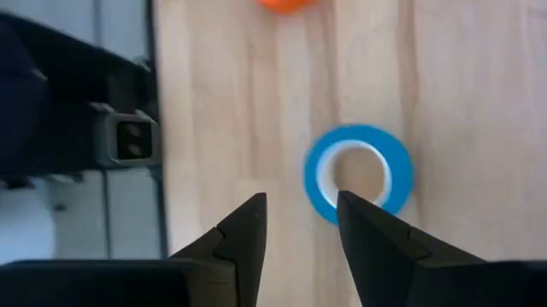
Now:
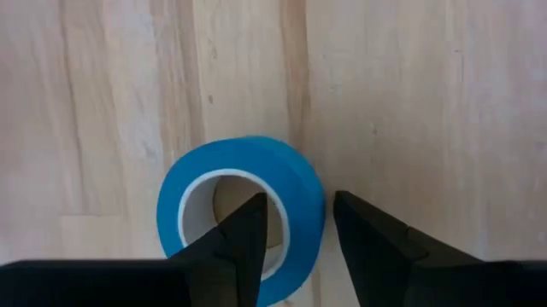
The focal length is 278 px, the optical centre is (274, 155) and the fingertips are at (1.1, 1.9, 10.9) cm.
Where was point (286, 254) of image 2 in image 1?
[391, 192]
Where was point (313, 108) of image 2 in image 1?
[420, 103]
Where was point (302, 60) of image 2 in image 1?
[412, 72]
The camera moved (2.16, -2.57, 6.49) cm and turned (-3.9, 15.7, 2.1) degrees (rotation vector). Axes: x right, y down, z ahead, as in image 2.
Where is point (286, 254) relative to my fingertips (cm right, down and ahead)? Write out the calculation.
Match in image 1: (391, 192)
Lens distortion: small
Corrected for the turn = (391, 192) rotated by (3.9, -15.7, -2.1) degrees = (309, 168)
Shift in y = 168 - 254 = -86 px
Pixels from centre = 168 - 155 = 13 px
Depth = (focal length × move down - pixels from centre × move ahead) / shift = (278 × (-2.57) - 13 × 6.49) / (-86) = (-714.46 - 84.37) / (-86) = -798.83 / (-86) = 9.3 cm
Right of the camera = (x - centre x) × depth / focal length = (286 - 274) × 9.3 / 278 = 0.4 cm
Down from the camera = (y - centre y) × depth / focal length = (254 - 155) × 9.3 / 278 = 3.3 cm
From the fingertips = (right, down, depth) - fingertips = (0.4, 3.3, 9.3) - (1.1, 1.9, 10.9) = (-0.7, 1.4, -1.6) cm
Would closing now pinch that exact spot? yes
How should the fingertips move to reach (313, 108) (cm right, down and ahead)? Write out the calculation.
Match in image 1: (420, 103)
Lens distortion: small
Corrected for the turn = (420, 103) rotated by (3.9, -15.7, -2.1) degrees = (332, 85)
Shift in y = 85 - 108 = -23 px
Pixels from centre = 85 - 155 = -70 px
Depth = (focal length × move down - pixels from centre × move ahead) / shift = (278 × (-2.57) - (-70) × 6.49) / (-23) = (-714.46 - (-454.3)) / (-23) = -260.16 / (-23) = 11.3 cm
Right of the camera = (x - centre x) × depth / focal length = (313 - 274) × 11.3 / 278 = 1.6 cm
Down from the camera = (y - centre y) × depth / focal length = (108 - 155) × 11.3 / 278 = -1.9 cm
From the fingertips = (right, down, depth) - fingertips = (1.6, -1.9, 11.3) - (1.1, 1.9, 10.9) = (0.5, -3.8, 0.4) cm
Would closing now pinch that exact spot? no
